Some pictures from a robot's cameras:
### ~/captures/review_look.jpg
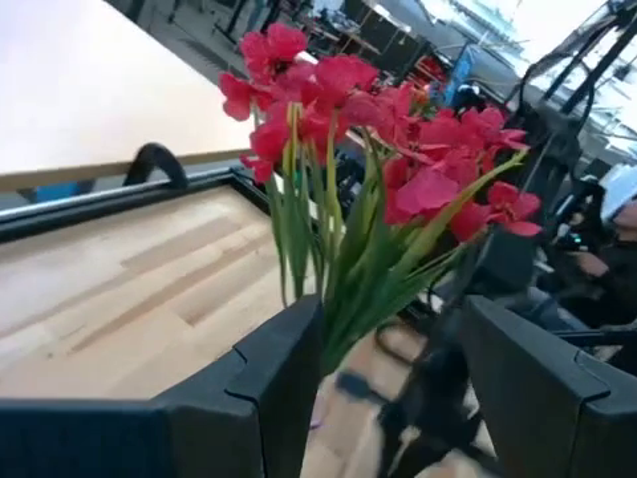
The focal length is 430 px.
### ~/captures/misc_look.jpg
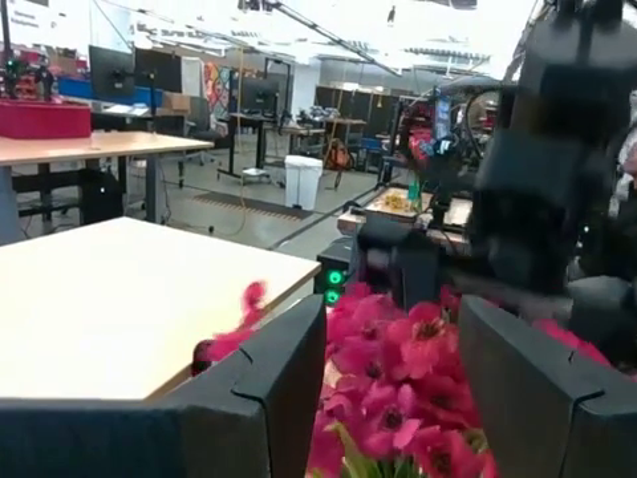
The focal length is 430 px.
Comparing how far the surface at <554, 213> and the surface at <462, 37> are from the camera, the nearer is the surface at <554, 213>.
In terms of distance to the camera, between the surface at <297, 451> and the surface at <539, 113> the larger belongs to the surface at <539, 113>.
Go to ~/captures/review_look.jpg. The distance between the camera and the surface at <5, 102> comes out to 0.647 metres.
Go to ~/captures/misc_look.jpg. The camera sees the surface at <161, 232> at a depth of 1.413 metres.
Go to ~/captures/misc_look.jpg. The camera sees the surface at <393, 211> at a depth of 1.986 metres.
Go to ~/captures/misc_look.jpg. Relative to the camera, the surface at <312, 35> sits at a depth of 5.464 metres.
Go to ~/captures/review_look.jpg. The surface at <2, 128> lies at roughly 0.599 metres from the camera.
